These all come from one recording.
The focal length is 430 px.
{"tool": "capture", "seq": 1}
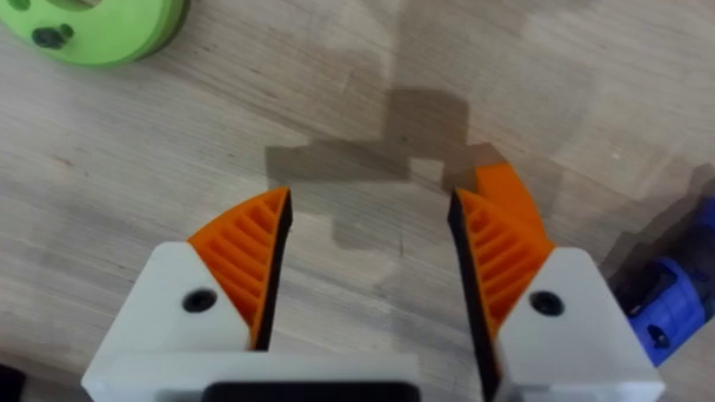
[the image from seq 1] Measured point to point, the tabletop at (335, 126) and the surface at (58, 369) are 29 centimeters apart.
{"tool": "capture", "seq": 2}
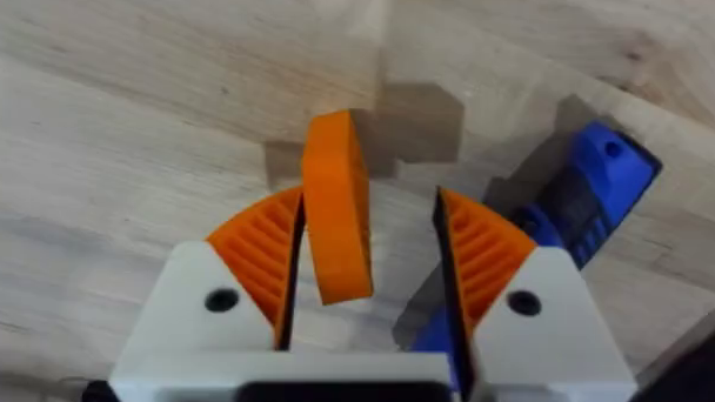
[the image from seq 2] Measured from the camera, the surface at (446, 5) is 20 centimeters away.
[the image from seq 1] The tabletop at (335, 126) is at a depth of 24 centimeters.
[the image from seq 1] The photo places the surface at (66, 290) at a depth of 30 centimeters.
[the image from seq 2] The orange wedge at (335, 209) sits 16 centimeters from the camera.
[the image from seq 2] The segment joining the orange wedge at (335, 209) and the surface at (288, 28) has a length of 10 centimeters.
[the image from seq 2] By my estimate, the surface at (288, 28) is 20 centimeters from the camera.
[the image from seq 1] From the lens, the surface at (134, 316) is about 12 centimeters away.
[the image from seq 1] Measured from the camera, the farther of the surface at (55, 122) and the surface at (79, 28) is the surface at (55, 122).
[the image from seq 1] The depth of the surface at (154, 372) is 10 centimeters.
